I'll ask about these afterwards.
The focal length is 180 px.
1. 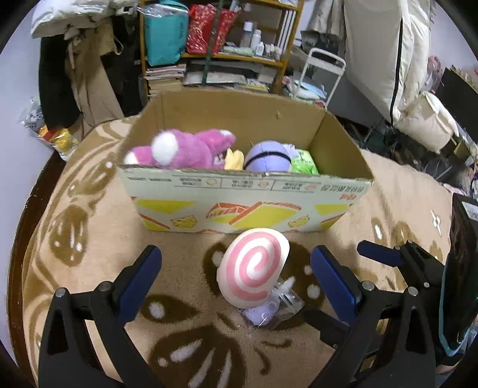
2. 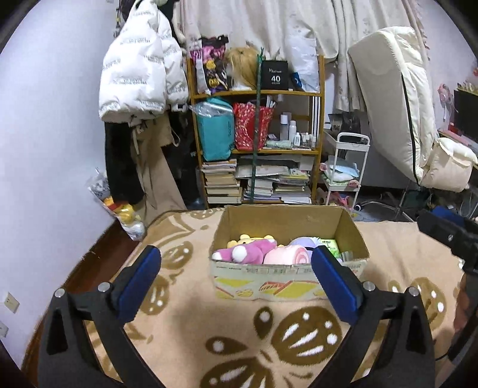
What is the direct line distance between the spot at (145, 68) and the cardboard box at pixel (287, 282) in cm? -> The distance is about 80.3 centimeters.
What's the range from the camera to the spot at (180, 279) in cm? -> I'd estimate 33.3 centimeters.
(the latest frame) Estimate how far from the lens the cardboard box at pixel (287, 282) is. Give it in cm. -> 24.3 centimeters from the camera.
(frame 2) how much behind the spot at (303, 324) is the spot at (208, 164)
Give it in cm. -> Approximately 77.6 centimeters.
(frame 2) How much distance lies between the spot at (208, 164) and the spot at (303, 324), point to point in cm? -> Looks like 90.5 centimeters.
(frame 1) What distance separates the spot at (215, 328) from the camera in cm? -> It's roughly 15.6 centimeters from the lens.
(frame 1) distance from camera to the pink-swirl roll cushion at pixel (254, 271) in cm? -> 14.6 centimeters, roughly.
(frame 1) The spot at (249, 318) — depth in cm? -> 16.5 centimeters.
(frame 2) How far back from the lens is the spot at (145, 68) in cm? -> It's roughly 52.3 centimeters from the lens.
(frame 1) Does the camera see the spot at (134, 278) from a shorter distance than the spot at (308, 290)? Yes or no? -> yes
